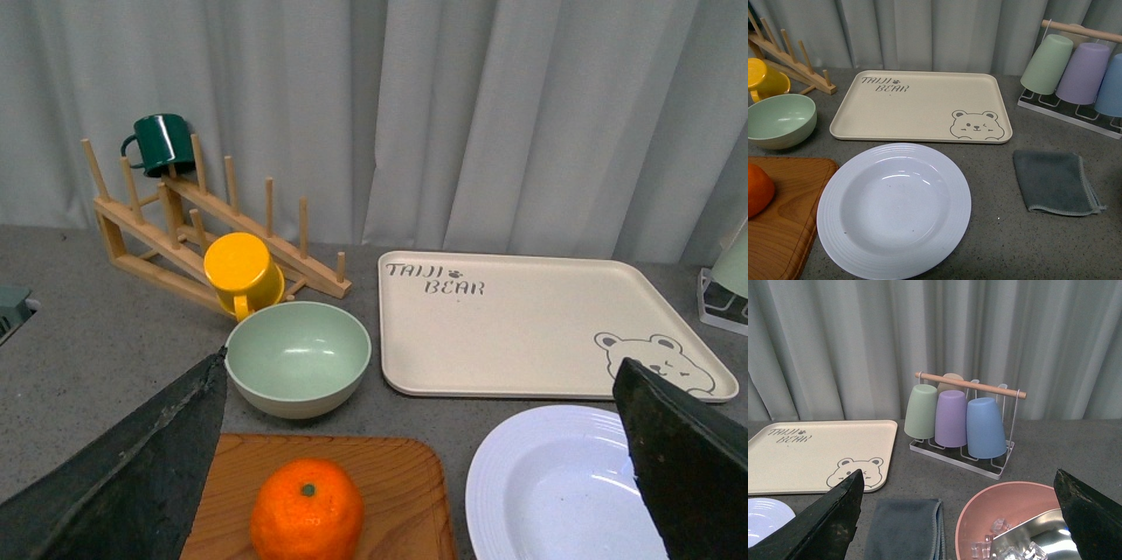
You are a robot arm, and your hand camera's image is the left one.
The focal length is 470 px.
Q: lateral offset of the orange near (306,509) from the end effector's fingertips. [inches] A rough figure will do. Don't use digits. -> Left by two inches.
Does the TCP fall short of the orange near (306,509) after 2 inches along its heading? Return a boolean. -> True
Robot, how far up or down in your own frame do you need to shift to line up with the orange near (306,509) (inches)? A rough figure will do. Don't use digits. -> Down by eight inches.
